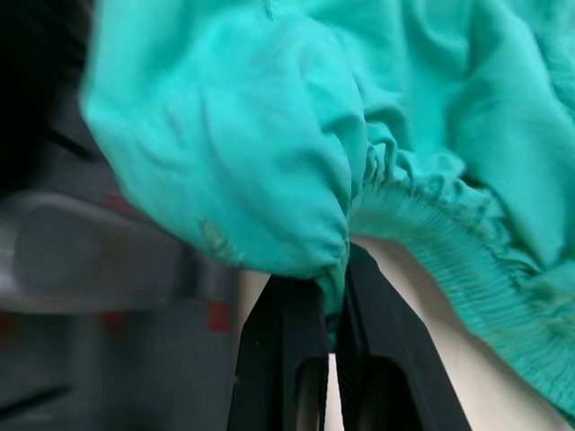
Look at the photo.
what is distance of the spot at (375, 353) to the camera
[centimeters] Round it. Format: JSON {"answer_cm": 6}
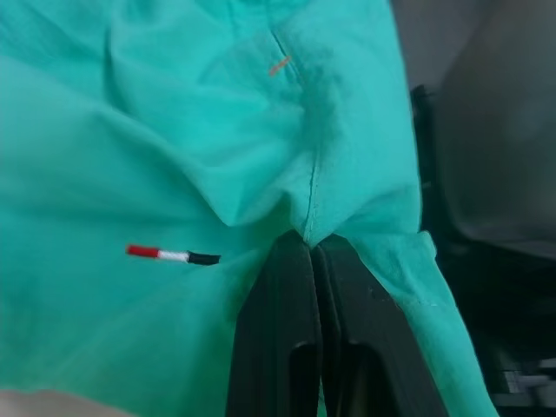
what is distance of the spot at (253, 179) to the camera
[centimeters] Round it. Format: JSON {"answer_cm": 10}
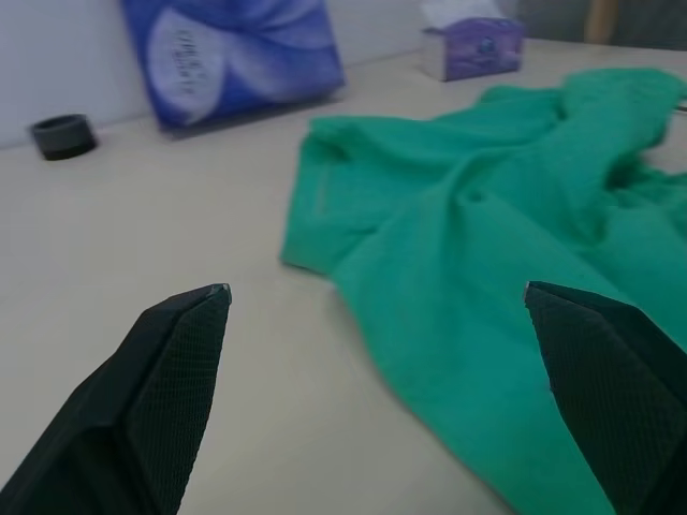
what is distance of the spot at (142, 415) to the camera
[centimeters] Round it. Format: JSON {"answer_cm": 6}
